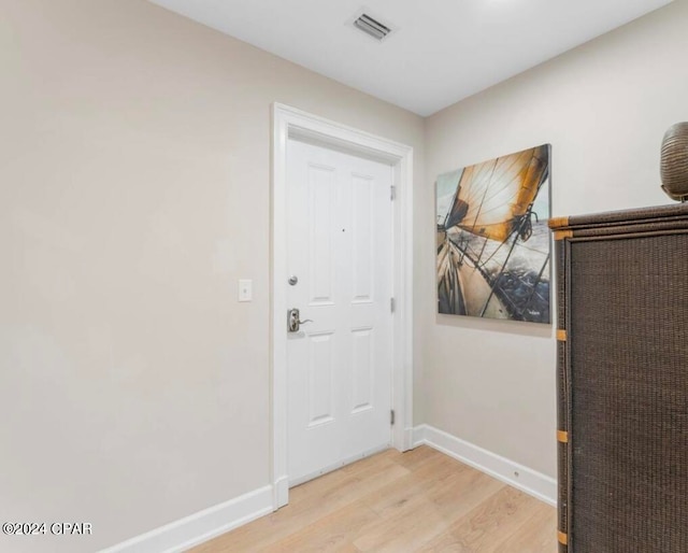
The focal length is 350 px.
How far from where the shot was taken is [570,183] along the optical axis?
1.90 m

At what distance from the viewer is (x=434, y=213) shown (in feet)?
8.66

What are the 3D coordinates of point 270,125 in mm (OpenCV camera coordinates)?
(-409, -839, 1949)

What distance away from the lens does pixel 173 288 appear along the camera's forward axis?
5.45ft

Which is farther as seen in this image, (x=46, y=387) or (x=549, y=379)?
(x=549, y=379)

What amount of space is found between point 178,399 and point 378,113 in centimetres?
215

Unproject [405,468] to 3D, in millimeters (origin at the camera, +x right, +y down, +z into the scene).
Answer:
(412, 1280, 2342)

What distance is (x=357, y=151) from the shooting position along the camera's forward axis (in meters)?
2.41

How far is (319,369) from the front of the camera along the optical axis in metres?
2.28

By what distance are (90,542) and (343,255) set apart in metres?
1.87

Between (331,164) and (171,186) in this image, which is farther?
(331,164)

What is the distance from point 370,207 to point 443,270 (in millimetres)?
704

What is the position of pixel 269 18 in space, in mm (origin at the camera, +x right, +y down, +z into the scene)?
(-361, -1245, 1697)

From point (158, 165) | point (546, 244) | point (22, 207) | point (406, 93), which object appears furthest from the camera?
point (406, 93)

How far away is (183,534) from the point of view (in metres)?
1.65

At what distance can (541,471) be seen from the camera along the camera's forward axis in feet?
6.64

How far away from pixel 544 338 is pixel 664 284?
130 cm

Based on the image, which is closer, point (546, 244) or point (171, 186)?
point (171, 186)

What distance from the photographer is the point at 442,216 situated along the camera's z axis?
2.56 m

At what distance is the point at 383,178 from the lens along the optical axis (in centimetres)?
259

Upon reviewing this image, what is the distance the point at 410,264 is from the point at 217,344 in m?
1.47

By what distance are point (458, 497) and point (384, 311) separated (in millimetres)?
1224

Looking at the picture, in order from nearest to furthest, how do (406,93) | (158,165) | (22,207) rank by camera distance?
1. (22,207)
2. (158,165)
3. (406,93)
